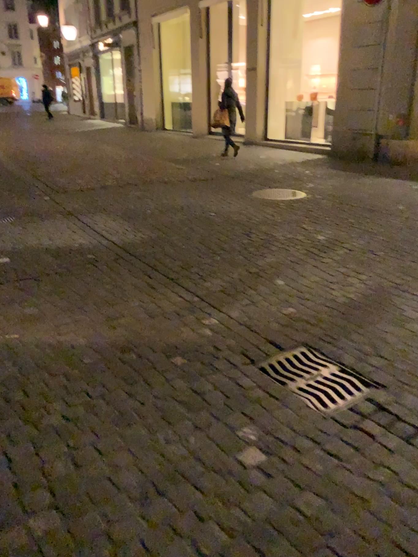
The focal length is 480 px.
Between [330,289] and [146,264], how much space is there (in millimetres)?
1428

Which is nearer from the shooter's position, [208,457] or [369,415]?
[208,457]

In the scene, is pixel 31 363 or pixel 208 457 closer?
pixel 208 457

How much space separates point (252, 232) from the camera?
179 inches

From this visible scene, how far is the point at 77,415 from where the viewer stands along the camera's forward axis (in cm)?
205

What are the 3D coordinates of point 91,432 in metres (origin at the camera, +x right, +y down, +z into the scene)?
(-0.47, 0.62, 1.95)

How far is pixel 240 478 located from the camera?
1.73 meters

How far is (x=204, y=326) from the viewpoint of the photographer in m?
2.86

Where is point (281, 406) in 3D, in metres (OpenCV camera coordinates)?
(0.32, 0.57, 2.15)

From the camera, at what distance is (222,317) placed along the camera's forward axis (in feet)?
9.78

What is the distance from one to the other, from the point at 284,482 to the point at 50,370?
1.27 m

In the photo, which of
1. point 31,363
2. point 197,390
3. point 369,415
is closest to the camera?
point 369,415

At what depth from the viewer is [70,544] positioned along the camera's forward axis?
1.46 meters

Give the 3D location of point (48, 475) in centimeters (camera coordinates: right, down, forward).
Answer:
(-57, 70, 173)

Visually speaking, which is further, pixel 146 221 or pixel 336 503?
pixel 146 221

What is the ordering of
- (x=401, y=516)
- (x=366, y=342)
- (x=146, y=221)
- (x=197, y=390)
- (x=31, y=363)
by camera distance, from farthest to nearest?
(x=146, y=221), (x=366, y=342), (x=31, y=363), (x=197, y=390), (x=401, y=516)

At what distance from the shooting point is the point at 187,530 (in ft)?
4.95

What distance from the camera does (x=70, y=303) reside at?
3.13 metres

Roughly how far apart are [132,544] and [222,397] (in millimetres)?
833

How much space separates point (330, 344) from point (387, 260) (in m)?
1.49

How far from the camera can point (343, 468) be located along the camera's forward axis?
1778mm

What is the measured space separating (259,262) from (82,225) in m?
1.99

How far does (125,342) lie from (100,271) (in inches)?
45.5
